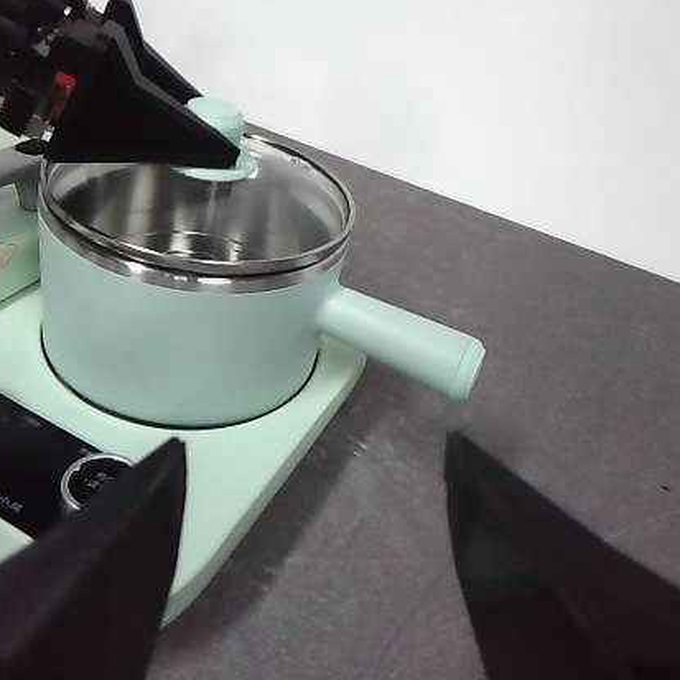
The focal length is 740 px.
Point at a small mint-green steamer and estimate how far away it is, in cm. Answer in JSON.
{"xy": [193, 292], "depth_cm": 31.8}
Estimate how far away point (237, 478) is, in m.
0.345
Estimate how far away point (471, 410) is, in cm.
49.6
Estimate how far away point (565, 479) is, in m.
0.459
